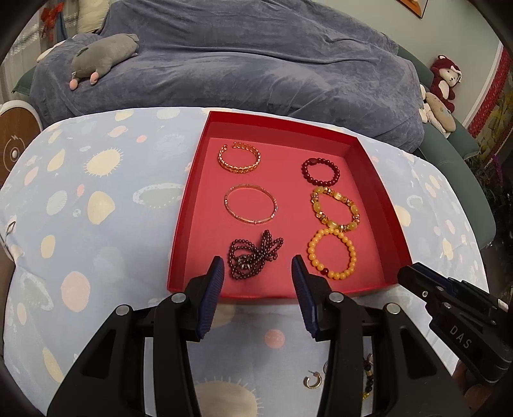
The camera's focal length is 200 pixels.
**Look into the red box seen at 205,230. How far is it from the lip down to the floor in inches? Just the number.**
1.7

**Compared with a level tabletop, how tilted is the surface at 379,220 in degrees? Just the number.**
89

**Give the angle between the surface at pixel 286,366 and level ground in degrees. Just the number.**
0

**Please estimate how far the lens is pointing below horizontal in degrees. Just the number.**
54

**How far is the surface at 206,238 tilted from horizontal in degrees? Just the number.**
0

